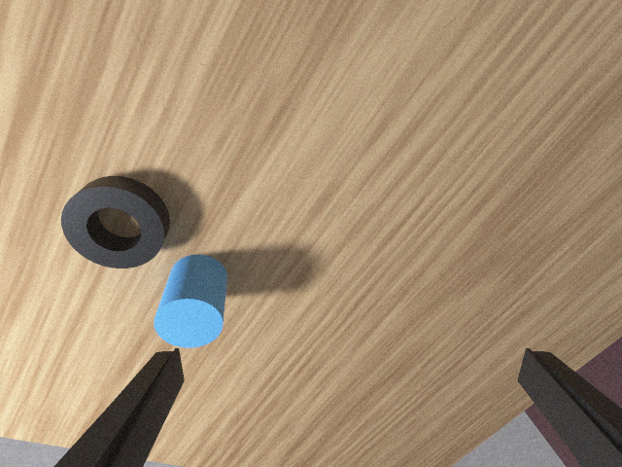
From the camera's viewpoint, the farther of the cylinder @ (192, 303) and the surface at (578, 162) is the surface at (578, 162).
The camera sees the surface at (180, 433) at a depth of 0.358 m.
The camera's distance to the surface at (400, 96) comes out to 0.222 m.
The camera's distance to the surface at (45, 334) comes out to 0.269 m.
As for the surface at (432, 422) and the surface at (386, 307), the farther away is the surface at (432, 422).
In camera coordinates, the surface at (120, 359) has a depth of 0.295 m.
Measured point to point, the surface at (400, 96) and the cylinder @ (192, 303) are 0.192 m apart.
